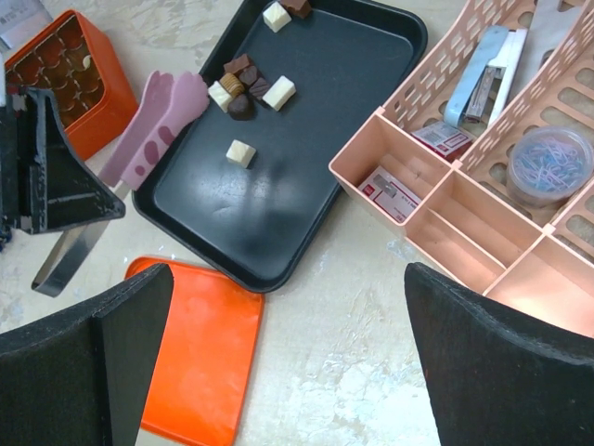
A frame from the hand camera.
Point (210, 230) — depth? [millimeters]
478
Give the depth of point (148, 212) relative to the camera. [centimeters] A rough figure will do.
49
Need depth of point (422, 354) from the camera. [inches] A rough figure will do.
5
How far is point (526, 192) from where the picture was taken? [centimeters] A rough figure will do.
34
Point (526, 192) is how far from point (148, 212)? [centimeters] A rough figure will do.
41
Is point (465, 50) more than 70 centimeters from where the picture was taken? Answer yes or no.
No.
